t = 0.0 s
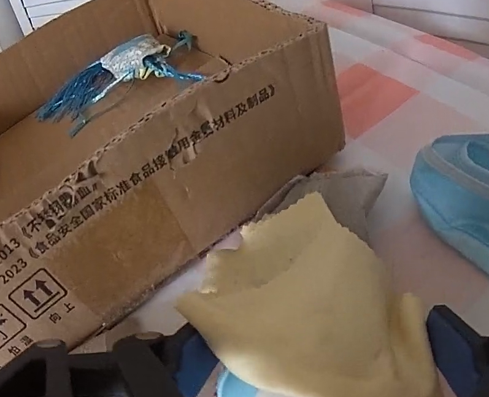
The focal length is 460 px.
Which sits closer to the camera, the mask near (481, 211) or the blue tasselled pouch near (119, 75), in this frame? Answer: the mask
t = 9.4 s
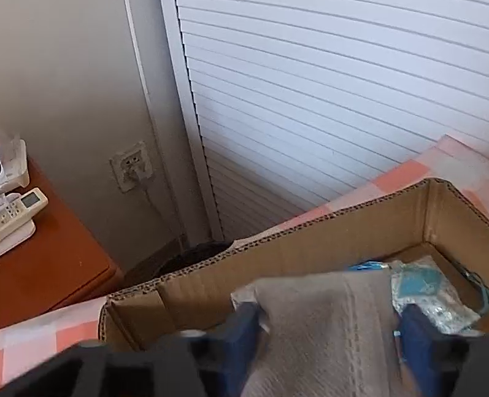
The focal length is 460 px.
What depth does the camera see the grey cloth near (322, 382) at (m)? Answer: about 0.118 m
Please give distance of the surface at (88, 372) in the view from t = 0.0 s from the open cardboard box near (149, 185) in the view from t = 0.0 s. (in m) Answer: about 0.099 m
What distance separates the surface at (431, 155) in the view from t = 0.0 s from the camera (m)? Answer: about 0.166 m
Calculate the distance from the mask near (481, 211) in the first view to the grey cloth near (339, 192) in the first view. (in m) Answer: about 0.063 m
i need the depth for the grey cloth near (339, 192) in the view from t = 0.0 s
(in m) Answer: about 0.201 m
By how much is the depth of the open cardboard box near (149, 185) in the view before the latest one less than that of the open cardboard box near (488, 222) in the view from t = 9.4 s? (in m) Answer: 0.088 m
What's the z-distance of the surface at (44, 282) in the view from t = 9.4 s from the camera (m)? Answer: about 0.479 m
